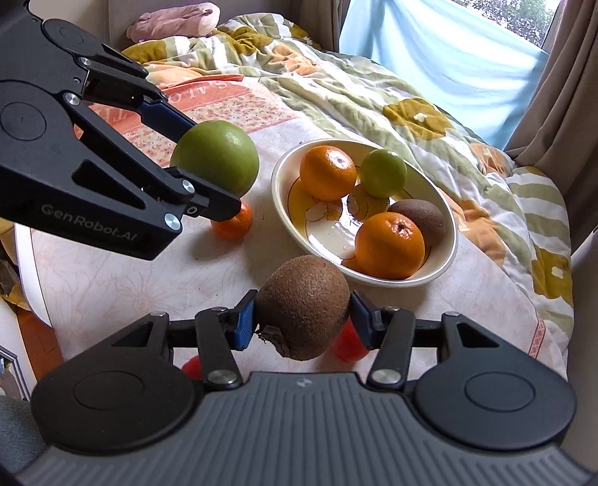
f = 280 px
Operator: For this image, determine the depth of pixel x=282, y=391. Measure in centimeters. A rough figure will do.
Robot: approximately 5 centimeters
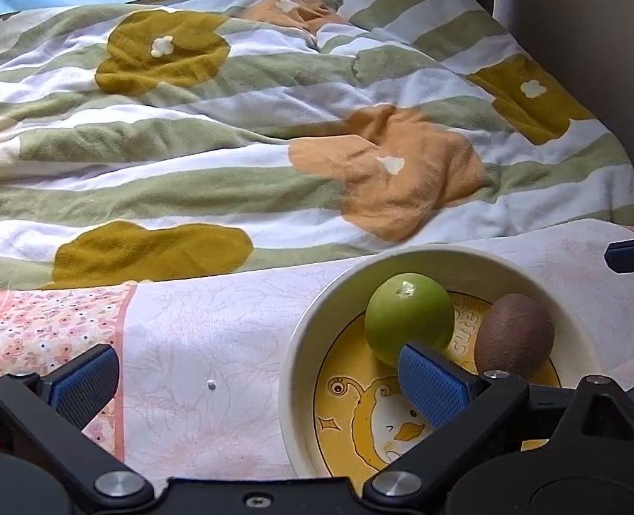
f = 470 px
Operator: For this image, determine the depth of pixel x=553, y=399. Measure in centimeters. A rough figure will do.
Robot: approximately 9 centimeters
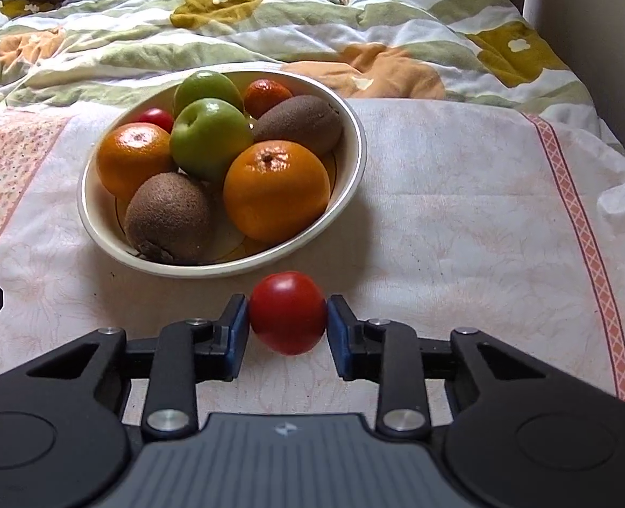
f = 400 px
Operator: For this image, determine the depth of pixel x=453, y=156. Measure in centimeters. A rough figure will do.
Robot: approximately 29 centimeters
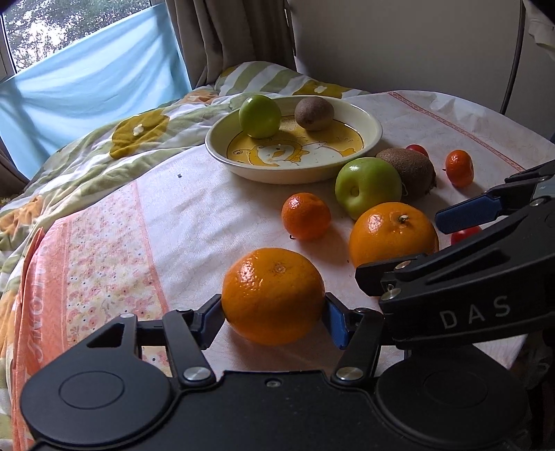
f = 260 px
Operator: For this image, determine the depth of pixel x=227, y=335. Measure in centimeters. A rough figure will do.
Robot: approximately 16 centimeters
